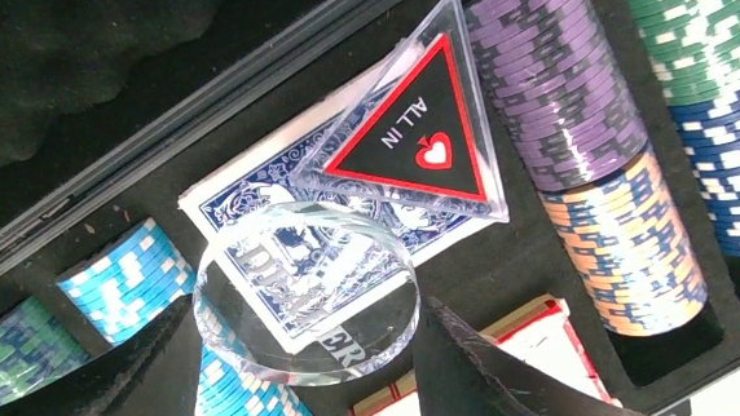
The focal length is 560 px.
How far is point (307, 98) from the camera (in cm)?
17.7
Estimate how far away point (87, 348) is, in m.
0.201
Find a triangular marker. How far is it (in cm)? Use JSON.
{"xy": [405, 151], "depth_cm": 16.9}
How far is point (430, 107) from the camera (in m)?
0.165
